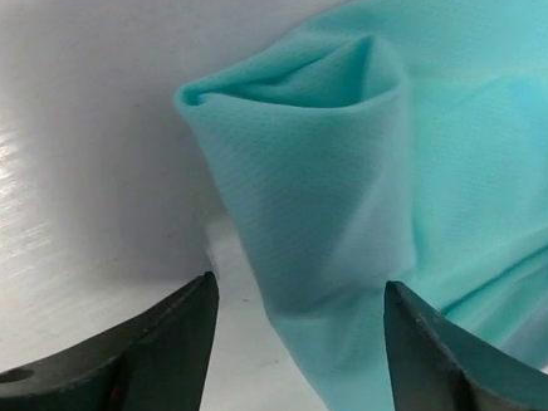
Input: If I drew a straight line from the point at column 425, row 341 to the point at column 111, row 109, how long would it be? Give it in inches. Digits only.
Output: 3.3
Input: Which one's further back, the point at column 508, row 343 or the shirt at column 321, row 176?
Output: point at column 508, row 343
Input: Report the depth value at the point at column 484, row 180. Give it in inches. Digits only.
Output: 6.1
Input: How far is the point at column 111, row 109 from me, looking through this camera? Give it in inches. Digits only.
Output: 4.5
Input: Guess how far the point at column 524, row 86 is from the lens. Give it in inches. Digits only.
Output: 5.6
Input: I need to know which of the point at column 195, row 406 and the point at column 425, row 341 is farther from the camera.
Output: point at column 195, row 406
